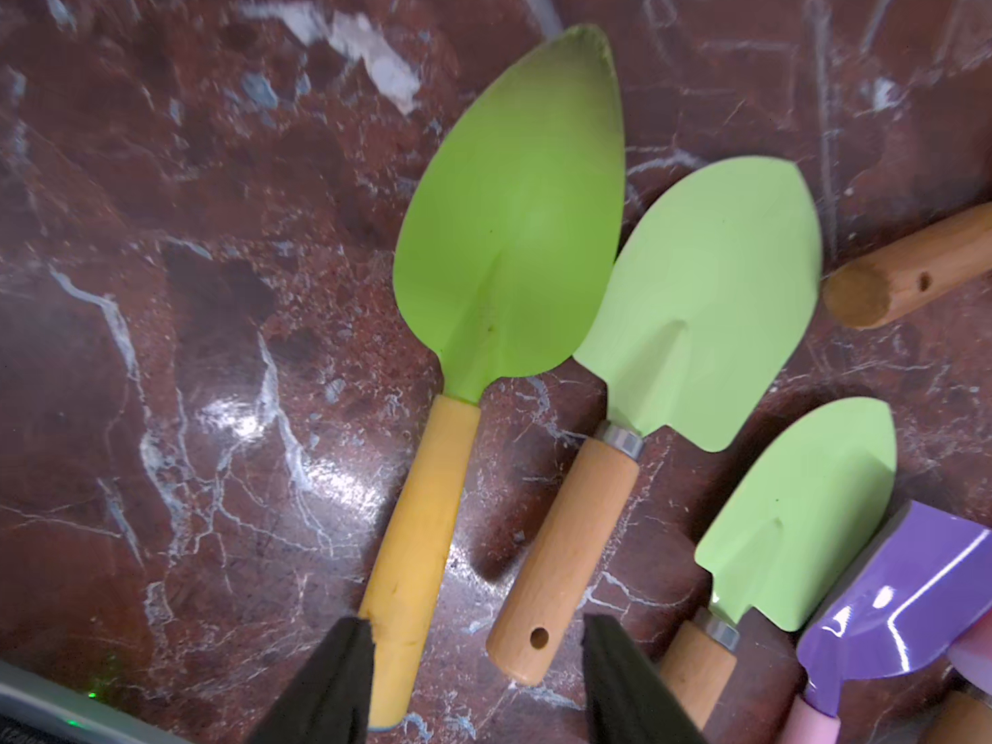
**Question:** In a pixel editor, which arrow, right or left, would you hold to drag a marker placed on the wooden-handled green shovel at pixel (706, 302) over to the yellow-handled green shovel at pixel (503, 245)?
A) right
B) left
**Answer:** B

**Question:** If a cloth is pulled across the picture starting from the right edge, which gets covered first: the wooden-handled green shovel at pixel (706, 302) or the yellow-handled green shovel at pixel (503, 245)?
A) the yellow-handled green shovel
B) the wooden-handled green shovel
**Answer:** B

